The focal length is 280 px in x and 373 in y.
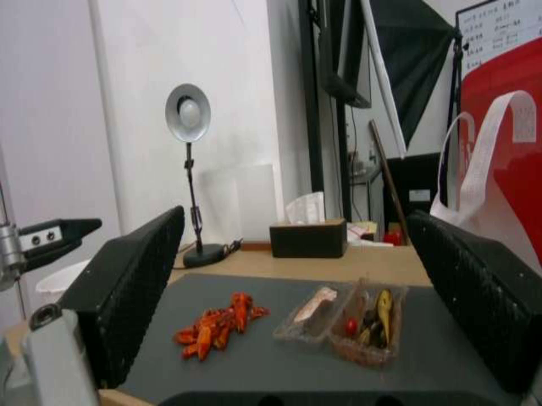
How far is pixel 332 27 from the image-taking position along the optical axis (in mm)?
815

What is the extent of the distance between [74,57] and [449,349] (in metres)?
1.560

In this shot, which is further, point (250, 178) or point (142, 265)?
point (250, 178)

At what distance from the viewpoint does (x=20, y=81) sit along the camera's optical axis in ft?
3.489

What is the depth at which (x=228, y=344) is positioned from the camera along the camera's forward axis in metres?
0.497

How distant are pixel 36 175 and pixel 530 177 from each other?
1.461 meters

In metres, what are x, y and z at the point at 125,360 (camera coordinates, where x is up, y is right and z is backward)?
(-0.035, -0.043, -0.080)

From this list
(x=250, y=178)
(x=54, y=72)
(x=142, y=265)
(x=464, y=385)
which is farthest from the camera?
(x=54, y=72)

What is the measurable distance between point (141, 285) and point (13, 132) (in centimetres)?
136.5

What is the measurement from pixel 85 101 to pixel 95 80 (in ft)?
0.308

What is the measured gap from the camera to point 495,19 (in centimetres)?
199.0

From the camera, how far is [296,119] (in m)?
1.093

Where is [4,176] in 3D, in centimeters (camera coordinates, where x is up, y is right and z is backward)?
(7.6, -100.3, -102.0)

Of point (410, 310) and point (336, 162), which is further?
point (336, 162)

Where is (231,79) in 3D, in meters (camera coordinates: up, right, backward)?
(0.347, -0.154, -1.021)

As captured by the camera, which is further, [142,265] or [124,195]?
[124,195]

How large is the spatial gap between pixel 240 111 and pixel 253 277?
48.5 cm

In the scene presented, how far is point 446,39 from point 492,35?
3.850 feet

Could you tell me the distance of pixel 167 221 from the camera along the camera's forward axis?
0.355 ft

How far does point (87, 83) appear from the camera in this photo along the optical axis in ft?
4.137

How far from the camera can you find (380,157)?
8.487ft

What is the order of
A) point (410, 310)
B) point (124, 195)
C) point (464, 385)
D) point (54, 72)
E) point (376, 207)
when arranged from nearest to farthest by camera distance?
point (464, 385)
point (410, 310)
point (54, 72)
point (124, 195)
point (376, 207)

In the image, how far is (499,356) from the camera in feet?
0.257
